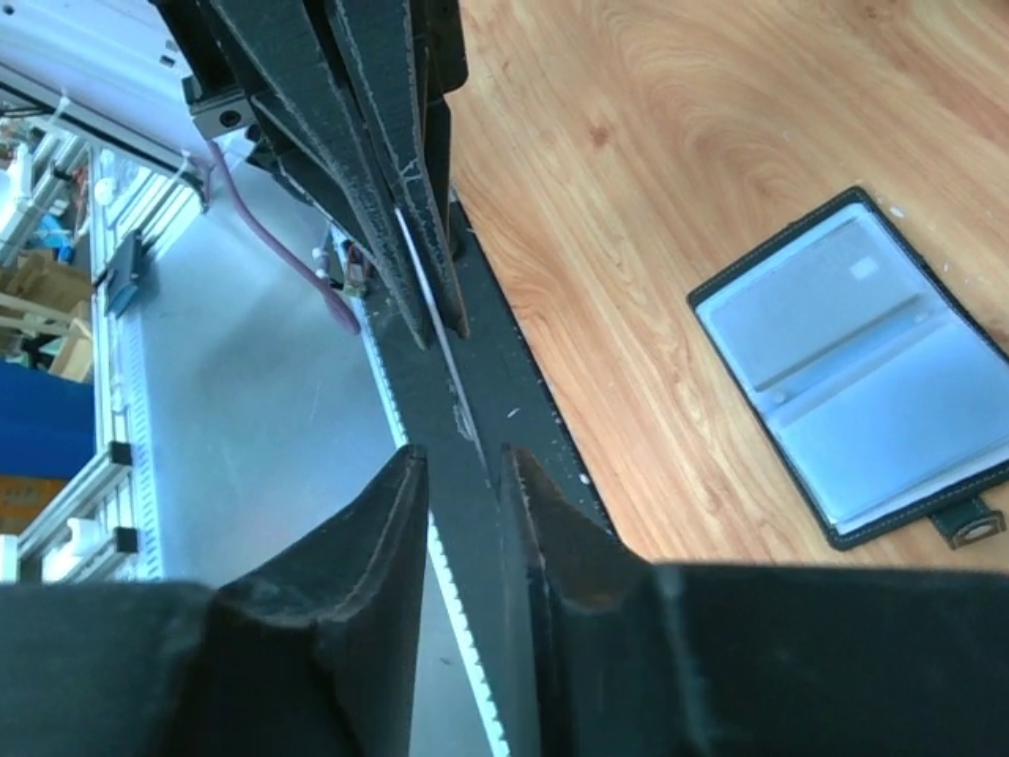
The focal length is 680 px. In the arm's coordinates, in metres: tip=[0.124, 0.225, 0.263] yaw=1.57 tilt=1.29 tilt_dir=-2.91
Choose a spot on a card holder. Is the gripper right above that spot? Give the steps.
Card holder: pixel (907, 418)
Going straight down, the gripper lands at: (763, 540)
Gap right in the image ≈ 0.072 m
Gap up in the image ≈ 0.049 m
Image right, in the arm's axes = (cos(yaw), sin(yaw)) = (cos(1.57), sin(1.57)) = (0.001, 1.000)
Image up, in the arm's axes = (-sin(yaw), cos(yaw)) = (-1.000, 0.001)
Move = gap right × image right + gap up × image up = 0.072 × (0.001, 1.000) + 0.049 × (-1.000, 0.001) = (-0.049, 0.072) m
Goal = tip + move = (0.124, 0.225) + (-0.049, 0.072) = (0.075, 0.297) m
Distance to move = √((-0.049)² + 0.072²) = 0.087 m
Lined up (within 0.02 m)? 0.087 ≥ 0.02, so no
